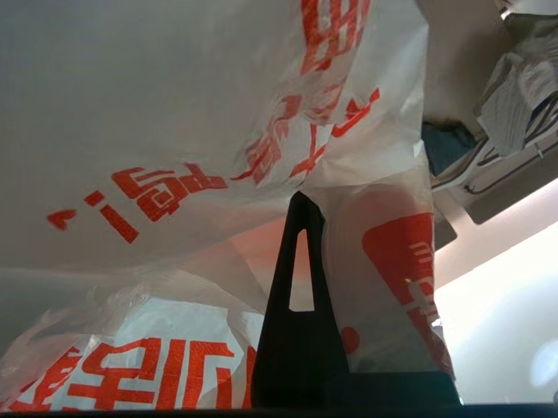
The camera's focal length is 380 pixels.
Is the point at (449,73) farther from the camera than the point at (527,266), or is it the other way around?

the point at (527,266)

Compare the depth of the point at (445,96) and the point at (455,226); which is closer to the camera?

the point at (445,96)

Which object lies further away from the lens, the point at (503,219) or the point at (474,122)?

the point at (503,219)

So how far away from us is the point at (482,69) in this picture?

about 0.999 m

